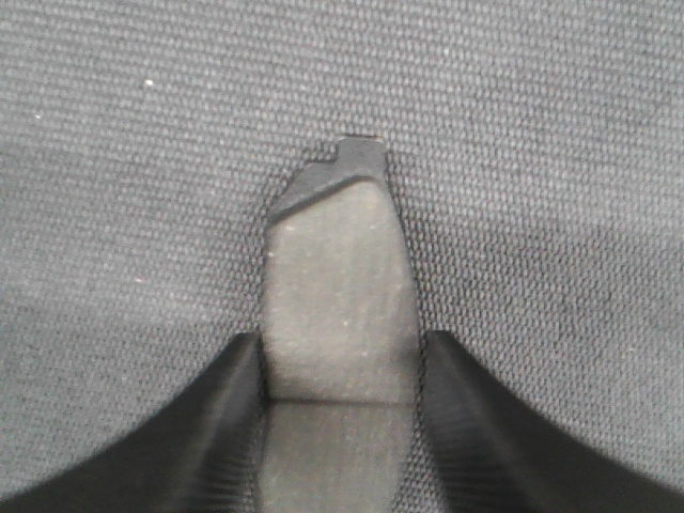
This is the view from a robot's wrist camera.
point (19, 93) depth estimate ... 12cm
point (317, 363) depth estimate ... 12cm
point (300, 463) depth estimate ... 12cm
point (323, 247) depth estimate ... 11cm
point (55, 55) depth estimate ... 11cm
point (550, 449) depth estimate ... 8cm
